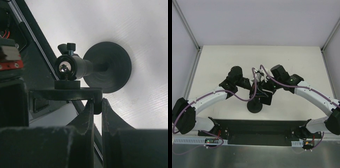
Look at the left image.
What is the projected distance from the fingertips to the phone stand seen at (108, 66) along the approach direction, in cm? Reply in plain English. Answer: The approach depth from the fingertips to the phone stand seen at (108, 66) is about 14.0 cm.
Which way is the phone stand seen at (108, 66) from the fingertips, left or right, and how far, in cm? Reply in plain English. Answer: Centering the tool tip on the phone stand seen at (108, 66) calls for a sideways translation of 2.0 cm to the right.
